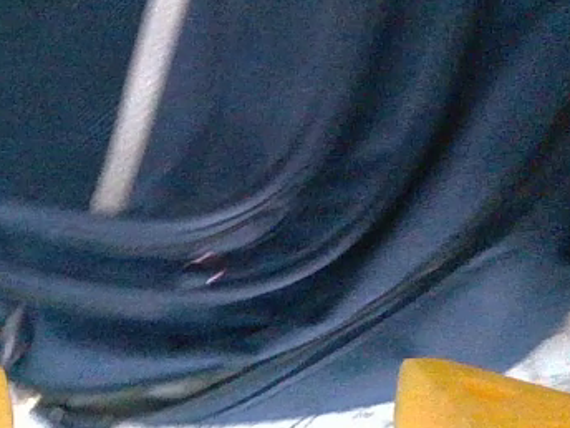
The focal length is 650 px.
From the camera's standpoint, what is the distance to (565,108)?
0.634ft

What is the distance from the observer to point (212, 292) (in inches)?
7.55

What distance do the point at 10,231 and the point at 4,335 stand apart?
0.058 meters

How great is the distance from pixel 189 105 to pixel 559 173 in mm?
109

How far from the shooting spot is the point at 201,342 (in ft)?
0.682

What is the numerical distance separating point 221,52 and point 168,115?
25 millimetres

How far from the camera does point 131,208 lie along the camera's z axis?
0.611 feet

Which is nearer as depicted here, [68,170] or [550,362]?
[68,170]

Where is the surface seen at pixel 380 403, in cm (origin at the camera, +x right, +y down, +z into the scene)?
(3.1, 6.3, 23.0)

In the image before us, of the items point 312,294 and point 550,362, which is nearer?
point 312,294

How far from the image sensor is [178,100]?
7.56 inches

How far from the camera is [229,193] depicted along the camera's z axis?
18.3 centimetres

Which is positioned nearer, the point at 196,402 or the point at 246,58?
the point at 246,58

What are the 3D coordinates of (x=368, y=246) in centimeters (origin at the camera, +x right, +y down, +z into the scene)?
(2.3, 0.9, 19.1)

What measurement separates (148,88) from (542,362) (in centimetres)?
16.4

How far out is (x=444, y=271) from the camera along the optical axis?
0.642ft

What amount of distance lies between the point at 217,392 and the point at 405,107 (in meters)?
0.110

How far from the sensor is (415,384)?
0.302 ft

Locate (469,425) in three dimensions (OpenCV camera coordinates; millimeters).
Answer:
(20, 23, 77)

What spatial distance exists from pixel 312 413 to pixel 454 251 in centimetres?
7.9

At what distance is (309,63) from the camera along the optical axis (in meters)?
0.186

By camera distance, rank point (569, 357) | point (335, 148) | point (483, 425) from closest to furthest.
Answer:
point (483, 425)
point (335, 148)
point (569, 357)

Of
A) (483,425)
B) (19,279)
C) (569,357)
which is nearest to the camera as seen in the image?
(483,425)
